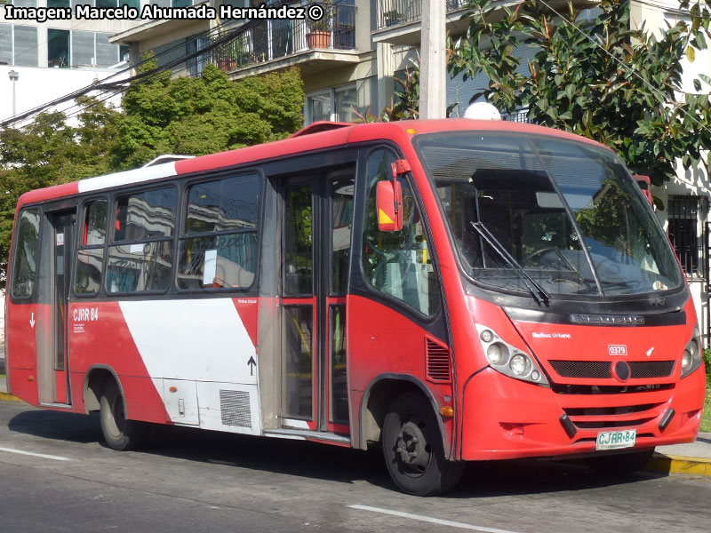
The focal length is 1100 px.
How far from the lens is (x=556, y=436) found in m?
7.89

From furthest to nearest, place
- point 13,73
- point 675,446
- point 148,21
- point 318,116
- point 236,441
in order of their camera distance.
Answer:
point 13,73, point 148,21, point 318,116, point 236,441, point 675,446

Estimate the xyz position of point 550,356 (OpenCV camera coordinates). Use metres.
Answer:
(1.40, 0.65, 7.89)

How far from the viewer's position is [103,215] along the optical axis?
12859 millimetres

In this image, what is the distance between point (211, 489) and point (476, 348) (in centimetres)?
284

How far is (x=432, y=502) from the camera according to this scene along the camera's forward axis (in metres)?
8.20

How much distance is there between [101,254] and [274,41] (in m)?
15.5

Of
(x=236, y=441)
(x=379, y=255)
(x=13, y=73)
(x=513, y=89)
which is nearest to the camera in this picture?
(x=379, y=255)

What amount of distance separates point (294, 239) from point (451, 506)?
3.06 metres

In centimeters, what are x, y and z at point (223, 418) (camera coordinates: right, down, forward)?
(-127, 146, 1055)

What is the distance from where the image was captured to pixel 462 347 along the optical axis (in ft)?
25.8

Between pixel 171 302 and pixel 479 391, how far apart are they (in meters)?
4.53

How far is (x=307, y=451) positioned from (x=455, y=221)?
4.46m

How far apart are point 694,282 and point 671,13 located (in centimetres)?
468

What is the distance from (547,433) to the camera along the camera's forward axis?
7871 millimetres

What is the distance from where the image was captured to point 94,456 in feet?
39.4

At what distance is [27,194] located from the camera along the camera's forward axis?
14672mm

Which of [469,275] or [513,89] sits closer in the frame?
[469,275]

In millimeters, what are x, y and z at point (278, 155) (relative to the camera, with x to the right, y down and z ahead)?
(-704, -1013, 10078)

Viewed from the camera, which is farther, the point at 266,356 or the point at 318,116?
the point at 318,116

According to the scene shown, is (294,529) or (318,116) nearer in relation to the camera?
(294,529)

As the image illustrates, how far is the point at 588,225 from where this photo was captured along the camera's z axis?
8664 millimetres

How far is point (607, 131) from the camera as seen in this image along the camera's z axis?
53.9 feet
